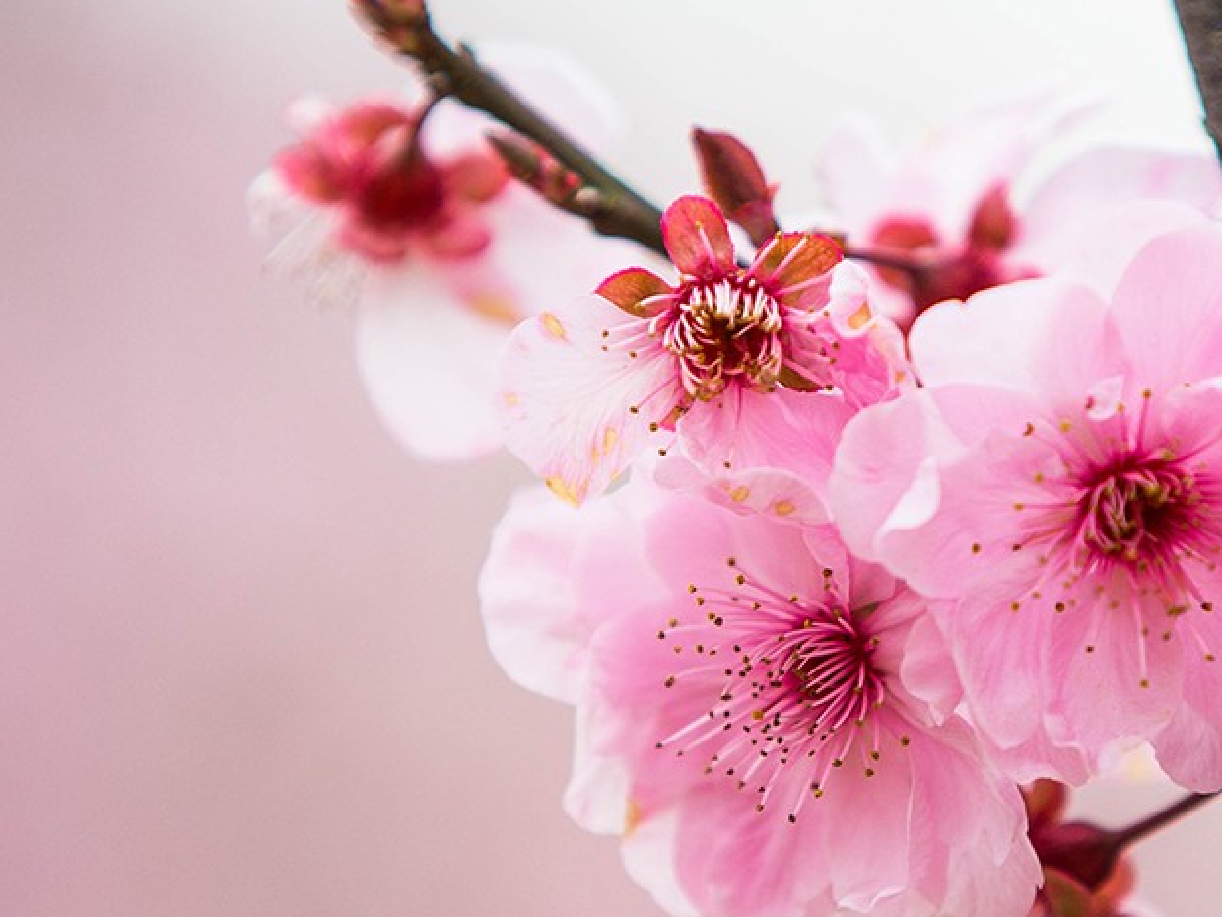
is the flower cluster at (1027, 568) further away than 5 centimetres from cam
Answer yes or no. yes
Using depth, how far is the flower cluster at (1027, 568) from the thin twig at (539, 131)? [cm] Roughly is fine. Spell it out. four centimetres
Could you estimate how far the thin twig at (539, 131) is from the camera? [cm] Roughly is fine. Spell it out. fourteen centimetres
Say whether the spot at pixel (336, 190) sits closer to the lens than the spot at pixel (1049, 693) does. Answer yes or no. no
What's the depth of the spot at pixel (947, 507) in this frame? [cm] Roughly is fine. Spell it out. eleven centimetres
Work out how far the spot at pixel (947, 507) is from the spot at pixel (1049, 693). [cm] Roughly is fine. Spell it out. one centimetre
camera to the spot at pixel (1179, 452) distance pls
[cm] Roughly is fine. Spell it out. twelve centimetres
